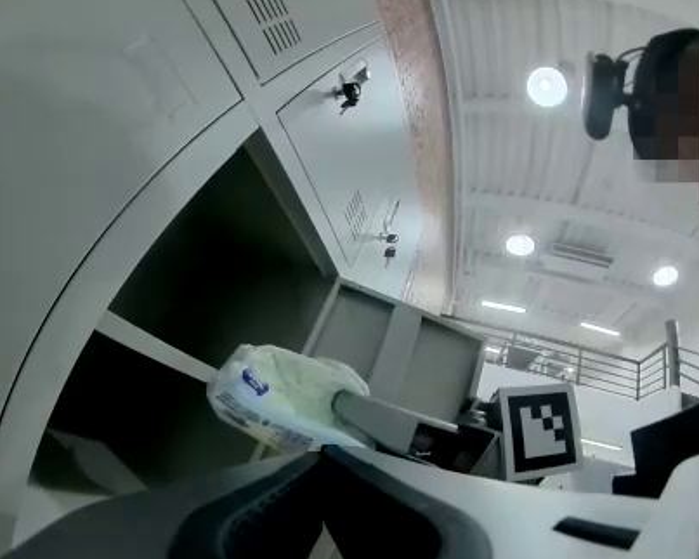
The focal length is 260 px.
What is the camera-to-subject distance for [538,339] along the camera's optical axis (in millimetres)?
4855

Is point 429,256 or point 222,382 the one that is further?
point 429,256

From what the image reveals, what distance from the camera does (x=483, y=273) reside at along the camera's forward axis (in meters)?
5.439

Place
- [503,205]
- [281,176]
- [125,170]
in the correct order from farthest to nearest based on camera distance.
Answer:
[503,205]
[281,176]
[125,170]

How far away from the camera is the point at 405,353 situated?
0.367 meters

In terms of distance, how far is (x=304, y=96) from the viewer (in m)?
0.286

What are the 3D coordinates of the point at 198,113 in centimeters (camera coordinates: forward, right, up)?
(17.7, -11.5, 13.8)

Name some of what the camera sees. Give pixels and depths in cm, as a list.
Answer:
- packet (271, 394): 19.0 cm

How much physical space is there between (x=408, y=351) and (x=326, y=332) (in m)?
0.125

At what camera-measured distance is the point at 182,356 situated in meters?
0.235

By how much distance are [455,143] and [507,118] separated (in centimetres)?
84.3

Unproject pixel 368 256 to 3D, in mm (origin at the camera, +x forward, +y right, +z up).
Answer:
(515, 37, 46)

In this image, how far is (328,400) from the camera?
0.697 ft

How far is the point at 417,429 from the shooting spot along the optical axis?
170 mm

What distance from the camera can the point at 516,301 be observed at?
551.9cm

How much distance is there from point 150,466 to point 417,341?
0.484 m

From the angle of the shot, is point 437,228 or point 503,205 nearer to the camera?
point 437,228

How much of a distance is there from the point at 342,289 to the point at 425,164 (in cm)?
246.2
